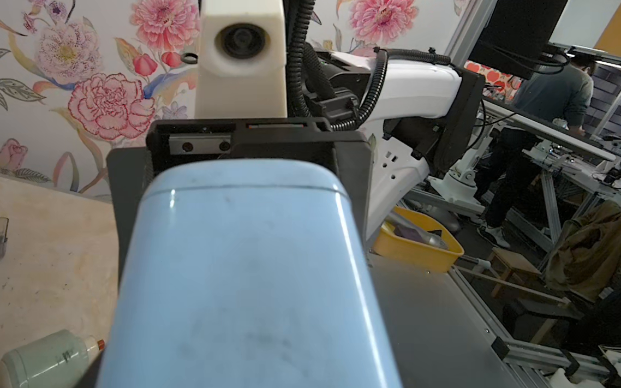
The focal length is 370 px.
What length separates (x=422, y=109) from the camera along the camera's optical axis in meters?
0.403

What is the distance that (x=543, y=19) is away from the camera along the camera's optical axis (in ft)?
2.525

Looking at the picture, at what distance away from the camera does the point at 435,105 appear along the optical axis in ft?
1.370

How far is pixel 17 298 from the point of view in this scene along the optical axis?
0.442m

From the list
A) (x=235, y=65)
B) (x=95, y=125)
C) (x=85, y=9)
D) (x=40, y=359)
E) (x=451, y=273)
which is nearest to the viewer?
(x=235, y=65)

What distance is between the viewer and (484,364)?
2.546ft

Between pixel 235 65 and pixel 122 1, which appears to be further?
pixel 122 1

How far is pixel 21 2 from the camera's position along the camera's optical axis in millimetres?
532

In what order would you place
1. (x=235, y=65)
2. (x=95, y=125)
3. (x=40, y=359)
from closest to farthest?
(x=235, y=65)
(x=40, y=359)
(x=95, y=125)

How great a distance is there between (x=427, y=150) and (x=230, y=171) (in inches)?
16.82

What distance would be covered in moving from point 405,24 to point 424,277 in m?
0.543

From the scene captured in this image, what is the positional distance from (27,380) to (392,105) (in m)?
0.401

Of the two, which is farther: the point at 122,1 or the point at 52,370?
the point at 122,1

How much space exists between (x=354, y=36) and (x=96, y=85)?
0.507 metres

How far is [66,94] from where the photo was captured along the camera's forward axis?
0.622 m

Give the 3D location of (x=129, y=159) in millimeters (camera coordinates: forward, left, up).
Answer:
(155, 82, 15)

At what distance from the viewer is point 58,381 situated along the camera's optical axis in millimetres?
329

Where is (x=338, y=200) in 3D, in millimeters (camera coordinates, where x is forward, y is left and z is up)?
(81, -5, -1)

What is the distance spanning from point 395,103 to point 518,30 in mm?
600

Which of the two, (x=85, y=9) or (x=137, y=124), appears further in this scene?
(x=137, y=124)

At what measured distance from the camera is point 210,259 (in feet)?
0.218

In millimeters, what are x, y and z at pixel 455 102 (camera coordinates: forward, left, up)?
(441, -162, 101)

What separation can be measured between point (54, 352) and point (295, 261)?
37.9cm
